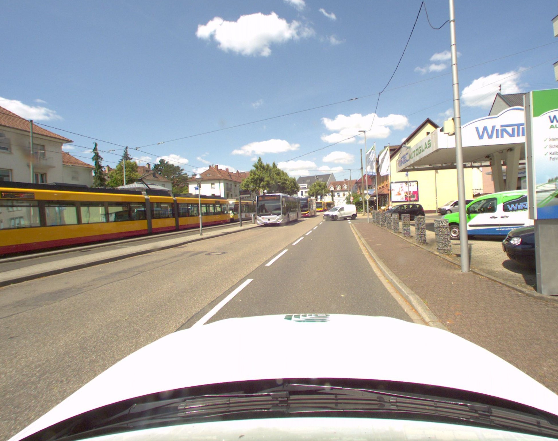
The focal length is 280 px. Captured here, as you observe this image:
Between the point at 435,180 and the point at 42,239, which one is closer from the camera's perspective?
the point at 42,239

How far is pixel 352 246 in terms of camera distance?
1085cm

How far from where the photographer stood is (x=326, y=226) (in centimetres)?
2269

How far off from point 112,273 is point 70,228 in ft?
32.7

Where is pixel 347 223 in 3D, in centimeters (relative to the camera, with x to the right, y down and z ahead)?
(685, 24, 2706)

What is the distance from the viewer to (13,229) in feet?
42.1

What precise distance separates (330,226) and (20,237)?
710 inches

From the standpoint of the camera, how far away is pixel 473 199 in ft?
32.3

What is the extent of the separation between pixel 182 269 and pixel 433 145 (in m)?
10.3

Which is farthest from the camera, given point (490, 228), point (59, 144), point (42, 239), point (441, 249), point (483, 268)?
point (59, 144)

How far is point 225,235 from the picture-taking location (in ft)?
60.1

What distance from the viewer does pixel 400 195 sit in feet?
123

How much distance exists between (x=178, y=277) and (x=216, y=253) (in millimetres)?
3596

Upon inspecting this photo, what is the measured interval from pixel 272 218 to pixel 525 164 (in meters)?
21.9

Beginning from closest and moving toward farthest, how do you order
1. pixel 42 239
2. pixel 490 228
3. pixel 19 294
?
pixel 19 294 < pixel 490 228 < pixel 42 239

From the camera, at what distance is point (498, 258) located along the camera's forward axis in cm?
654

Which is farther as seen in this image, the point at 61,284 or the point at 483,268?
the point at 61,284

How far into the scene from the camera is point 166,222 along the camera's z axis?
2307 cm

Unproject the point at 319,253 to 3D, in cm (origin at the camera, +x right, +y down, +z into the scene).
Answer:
(138, 107, 914)

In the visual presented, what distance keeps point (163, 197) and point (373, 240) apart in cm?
1760

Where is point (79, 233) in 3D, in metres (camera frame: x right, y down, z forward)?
(-10.46, 0.65, 15.85)

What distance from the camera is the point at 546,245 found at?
3.86 meters

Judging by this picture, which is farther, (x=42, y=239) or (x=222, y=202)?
(x=222, y=202)
